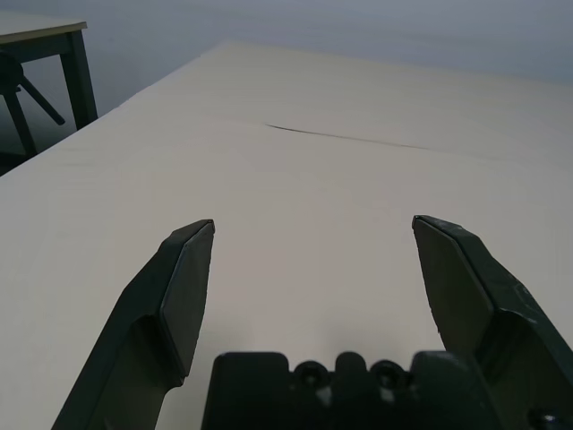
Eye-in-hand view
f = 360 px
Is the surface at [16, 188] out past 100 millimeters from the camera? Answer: yes
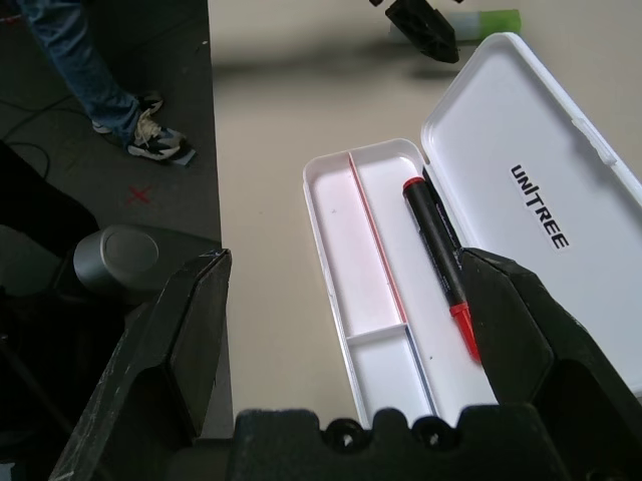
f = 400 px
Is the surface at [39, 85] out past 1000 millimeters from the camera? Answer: yes
